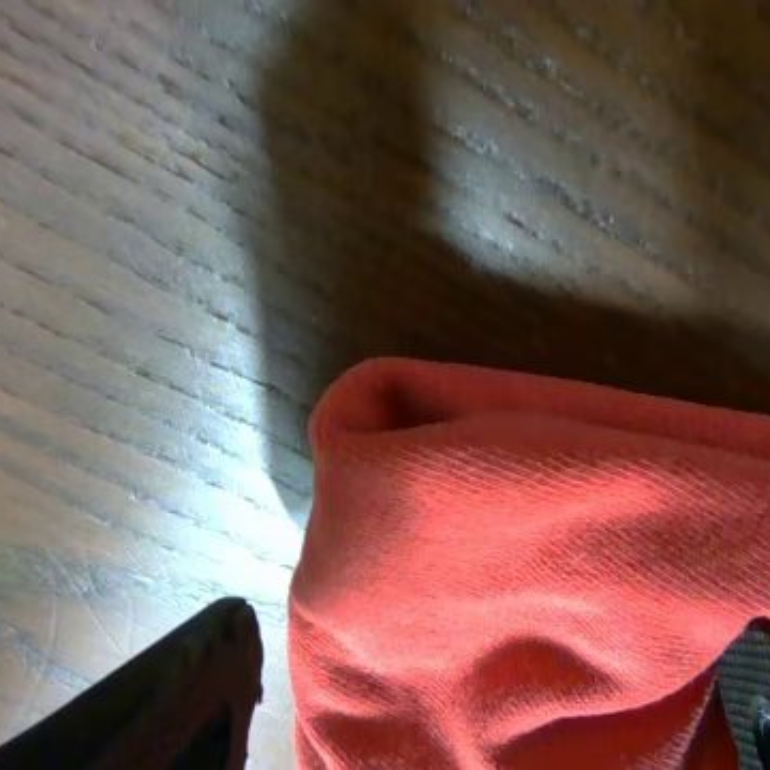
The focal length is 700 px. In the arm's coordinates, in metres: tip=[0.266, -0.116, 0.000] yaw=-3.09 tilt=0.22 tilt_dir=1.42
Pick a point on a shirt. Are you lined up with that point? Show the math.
Shirt: pixel (655, 559)
Spot straight below the gripper: (481, 632)
Error right in the picture ~ 0.020 m
Error up in the picture ~ 0.020 m
Picture right, in the arm's axes = (cos(yaw), sin(yaw)) = (cos(-3.09), sin(-3.09)) = (-0.999, -0.052)
Picture up, in the arm's axes = (-sin(yaw), cos(yaw)) = (0.052, -0.999)
Move = error right * picture right + error up * picture up = 0.020 * (-0.999, -0.052) + 0.020 * (0.052, -0.999) = (-0.019, -0.021) m
Target = tip + move = (0.266, -0.116) + (-0.019, -0.021) = (0.247, -0.137) m
Distance to move = sqrt((-0.019)**2 + (-0.021)**2) = 0.028 m
Lined up (within 0.02 m)? 0.028 >= 0.02, so no
